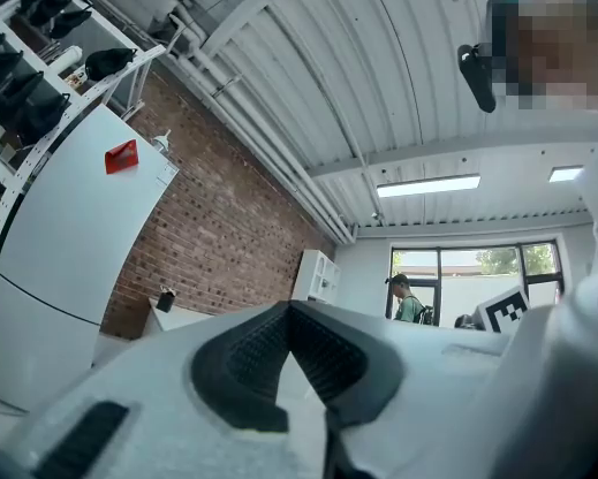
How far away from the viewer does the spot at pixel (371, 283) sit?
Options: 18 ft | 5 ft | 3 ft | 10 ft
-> 10 ft
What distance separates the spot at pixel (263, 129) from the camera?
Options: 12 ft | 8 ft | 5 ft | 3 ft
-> 5 ft
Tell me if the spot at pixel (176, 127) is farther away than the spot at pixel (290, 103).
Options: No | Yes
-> No
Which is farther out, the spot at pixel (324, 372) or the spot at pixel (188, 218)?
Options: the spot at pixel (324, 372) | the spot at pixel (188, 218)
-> the spot at pixel (188, 218)
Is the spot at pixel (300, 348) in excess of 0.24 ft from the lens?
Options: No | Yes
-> Yes
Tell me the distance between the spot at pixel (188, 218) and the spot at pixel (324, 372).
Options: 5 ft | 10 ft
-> 5 ft
